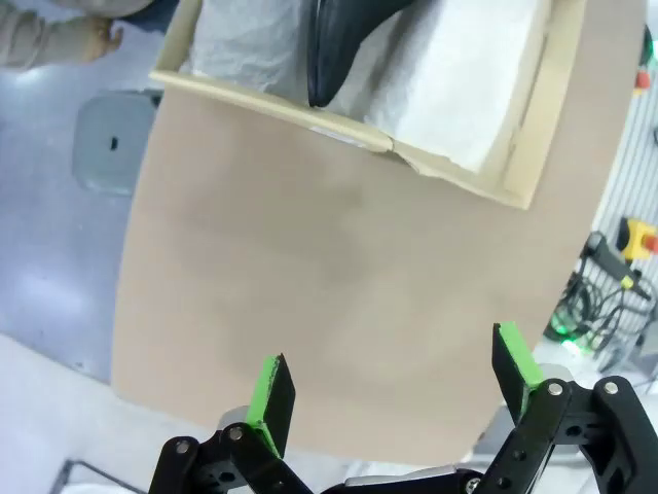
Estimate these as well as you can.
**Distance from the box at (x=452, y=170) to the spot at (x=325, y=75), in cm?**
Looks like 14.5cm.

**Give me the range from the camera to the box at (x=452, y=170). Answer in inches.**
It's about 12.8in away.

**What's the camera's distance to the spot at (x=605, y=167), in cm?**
44.2cm or so.

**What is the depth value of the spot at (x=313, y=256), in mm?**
About 439mm.

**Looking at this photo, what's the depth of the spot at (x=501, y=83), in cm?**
Roughly 34.9cm from the viewpoint.

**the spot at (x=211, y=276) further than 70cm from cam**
no

